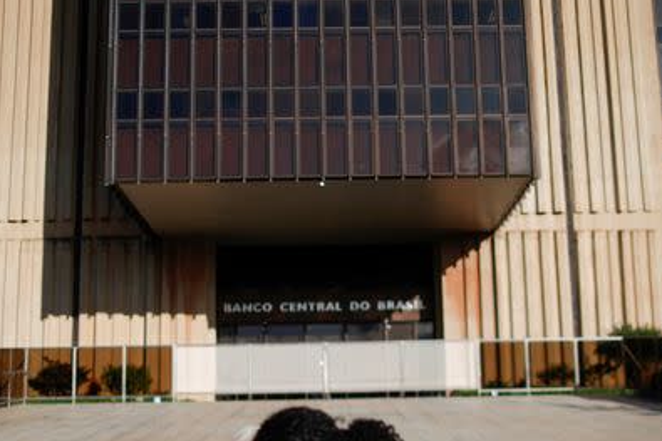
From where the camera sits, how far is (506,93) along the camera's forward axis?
26.1m

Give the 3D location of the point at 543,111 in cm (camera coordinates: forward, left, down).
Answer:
(3218, -998, -497)

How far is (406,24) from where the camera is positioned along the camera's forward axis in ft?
88.5

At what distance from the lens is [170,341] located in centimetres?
2959

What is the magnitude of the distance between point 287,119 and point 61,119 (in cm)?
1224

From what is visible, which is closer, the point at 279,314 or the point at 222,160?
the point at 222,160

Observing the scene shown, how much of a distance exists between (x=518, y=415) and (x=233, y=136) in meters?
14.8

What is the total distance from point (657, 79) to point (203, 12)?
21.2 metres

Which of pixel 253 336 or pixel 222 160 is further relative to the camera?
pixel 253 336

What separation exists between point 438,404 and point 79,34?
80.9 ft

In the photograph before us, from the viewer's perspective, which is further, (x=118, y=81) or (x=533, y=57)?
(x=533, y=57)

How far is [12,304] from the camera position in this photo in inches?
1147

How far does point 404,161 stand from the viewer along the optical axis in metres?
25.1

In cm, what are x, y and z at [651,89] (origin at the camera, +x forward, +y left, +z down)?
(3221, -1491, -594)

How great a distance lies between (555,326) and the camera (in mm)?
29648

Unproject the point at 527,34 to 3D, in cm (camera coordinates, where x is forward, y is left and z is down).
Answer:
(2687, -757, -707)

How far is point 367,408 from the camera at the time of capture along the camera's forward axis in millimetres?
18853

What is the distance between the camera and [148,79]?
86.1ft

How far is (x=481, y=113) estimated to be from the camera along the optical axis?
25.9 meters

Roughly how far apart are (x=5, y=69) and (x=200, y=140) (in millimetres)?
12575

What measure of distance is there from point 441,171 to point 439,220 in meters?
4.63
